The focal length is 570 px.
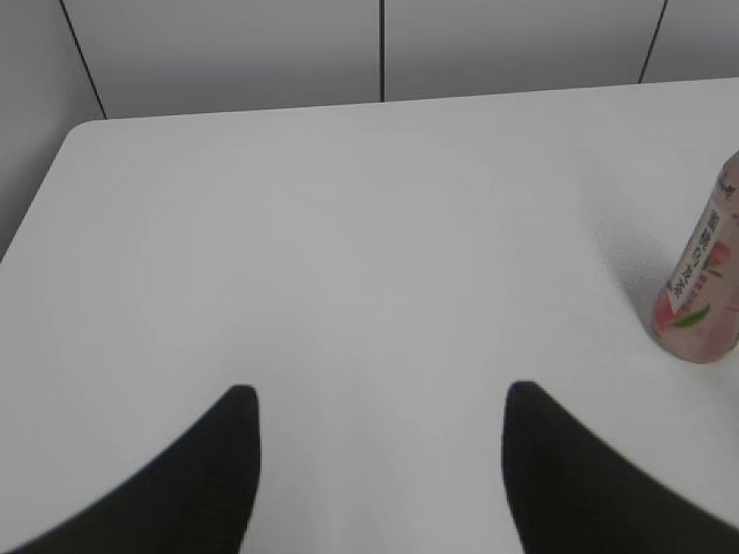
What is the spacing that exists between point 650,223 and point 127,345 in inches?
17.59

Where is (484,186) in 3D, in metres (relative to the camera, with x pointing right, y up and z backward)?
(0.111, 0.069, -0.548)

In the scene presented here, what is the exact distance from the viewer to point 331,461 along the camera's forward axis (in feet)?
1.17

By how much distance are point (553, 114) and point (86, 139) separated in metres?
0.51

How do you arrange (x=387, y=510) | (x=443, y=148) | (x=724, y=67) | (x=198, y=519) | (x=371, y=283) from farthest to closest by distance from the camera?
(x=724, y=67), (x=443, y=148), (x=371, y=283), (x=387, y=510), (x=198, y=519)

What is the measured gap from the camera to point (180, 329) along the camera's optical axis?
43.2cm

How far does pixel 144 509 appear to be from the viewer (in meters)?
0.08

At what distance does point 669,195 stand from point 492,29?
0.985 feet

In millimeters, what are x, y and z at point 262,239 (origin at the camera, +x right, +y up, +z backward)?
(-94, 16, -502)

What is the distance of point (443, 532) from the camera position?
0.33 m

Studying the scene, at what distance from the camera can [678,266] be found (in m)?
0.39

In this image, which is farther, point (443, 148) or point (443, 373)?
point (443, 148)

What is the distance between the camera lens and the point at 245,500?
0.10 meters

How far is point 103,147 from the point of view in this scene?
0.61 m

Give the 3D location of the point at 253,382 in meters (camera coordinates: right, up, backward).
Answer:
(-0.081, -0.087, -0.398)

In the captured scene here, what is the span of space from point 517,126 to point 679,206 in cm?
18.3

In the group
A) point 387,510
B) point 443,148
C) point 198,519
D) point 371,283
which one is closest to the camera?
point 198,519

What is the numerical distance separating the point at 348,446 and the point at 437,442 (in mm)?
57

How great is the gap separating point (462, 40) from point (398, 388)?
479 mm

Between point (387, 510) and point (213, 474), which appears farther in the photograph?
point (387, 510)

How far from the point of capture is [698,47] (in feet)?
2.41

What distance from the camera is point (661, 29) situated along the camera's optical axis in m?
0.71

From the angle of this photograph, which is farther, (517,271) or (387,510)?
(517,271)
